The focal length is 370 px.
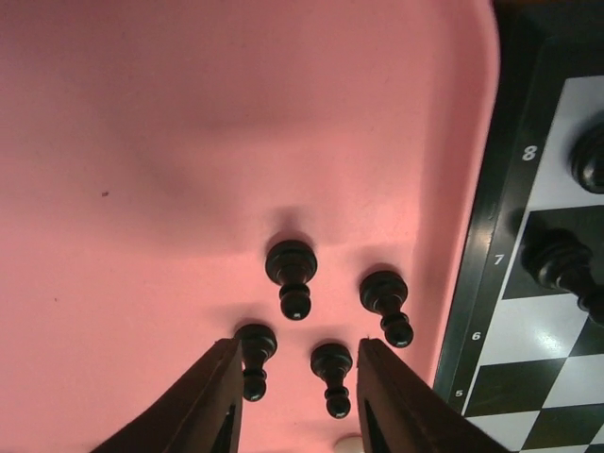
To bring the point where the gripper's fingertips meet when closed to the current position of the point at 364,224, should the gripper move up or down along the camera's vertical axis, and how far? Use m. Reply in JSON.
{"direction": "up", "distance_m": 0.036}

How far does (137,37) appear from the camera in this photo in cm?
8.0

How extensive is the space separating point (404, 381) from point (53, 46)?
10.1 centimetres

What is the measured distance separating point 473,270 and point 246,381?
2.99 inches

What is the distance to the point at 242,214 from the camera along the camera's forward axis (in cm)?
10.5

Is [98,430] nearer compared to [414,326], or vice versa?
[414,326]

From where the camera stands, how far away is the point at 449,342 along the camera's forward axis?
0.399 feet

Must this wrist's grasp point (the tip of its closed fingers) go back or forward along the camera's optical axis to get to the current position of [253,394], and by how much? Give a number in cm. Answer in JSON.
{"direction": "forward", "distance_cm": 1.8}

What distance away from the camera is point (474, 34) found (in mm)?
75

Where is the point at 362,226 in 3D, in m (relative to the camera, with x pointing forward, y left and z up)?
(0.110, -0.019, 0.000)

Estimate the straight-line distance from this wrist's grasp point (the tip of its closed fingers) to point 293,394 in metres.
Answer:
0.066

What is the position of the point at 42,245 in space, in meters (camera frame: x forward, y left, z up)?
(0.106, 0.074, -0.005)

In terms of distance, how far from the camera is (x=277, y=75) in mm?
86

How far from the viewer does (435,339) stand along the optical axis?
0.402 feet

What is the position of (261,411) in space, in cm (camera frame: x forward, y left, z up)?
(15.6, 1.6, -7.8)

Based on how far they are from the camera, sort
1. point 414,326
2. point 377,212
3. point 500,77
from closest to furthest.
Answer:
point 500,77 < point 377,212 < point 414,326

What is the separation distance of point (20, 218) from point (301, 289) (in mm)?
80

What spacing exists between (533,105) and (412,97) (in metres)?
0.026

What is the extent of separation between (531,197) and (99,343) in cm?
14.2

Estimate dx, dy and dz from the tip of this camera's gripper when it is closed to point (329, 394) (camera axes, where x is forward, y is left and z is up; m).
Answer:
(0.031, -0.010, -0.022)

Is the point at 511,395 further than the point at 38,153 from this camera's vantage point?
Yes

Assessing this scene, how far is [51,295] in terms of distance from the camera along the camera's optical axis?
116 mm

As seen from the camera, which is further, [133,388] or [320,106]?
[133,388]

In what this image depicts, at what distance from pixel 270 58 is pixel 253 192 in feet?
0.113

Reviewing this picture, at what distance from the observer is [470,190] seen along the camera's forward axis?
0.092 metres

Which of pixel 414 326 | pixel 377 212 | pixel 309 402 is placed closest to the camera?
pixel 377 212

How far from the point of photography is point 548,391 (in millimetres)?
140
